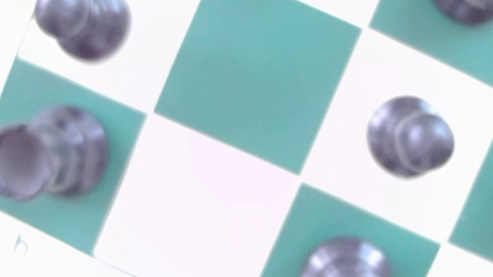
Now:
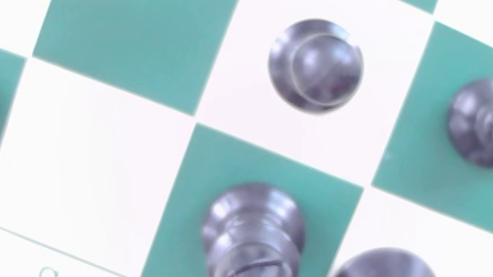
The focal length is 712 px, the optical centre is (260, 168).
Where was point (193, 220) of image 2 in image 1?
[293, 267]
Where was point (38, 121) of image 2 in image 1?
[156, 172]
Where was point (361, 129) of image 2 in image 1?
[442, 192]
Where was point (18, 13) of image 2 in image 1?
[140, 72]
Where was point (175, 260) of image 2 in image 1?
out of view
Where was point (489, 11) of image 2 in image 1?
out of view
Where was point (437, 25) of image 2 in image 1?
out of view
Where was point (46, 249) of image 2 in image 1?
out of view
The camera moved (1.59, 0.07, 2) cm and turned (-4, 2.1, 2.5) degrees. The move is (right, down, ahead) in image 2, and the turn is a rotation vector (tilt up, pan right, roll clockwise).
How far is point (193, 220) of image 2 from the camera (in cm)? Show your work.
In image 1: (293, 267)
Lens distortion: small
Corrected for the turn = (293, 267) rotated by (4, -2.1, -2.5) degrees = (270, 216)
Disparity in x = 270 - 193 = 77 px
Pixels from centre = 270 - 260 = 10 px
Depth = (focal length · move right - pixels from centre · move ahead) / disparity = (712 · 1.59 - 10 · 2) / 77 = (1132.08 - 20) / 77 = 1112.08 / 77 = 14.4 cm
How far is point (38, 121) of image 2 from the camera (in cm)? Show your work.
In image 1: (156, 172)
Lens distortion: too large to triangulate
Estimated depth ≈ 14.1 cm
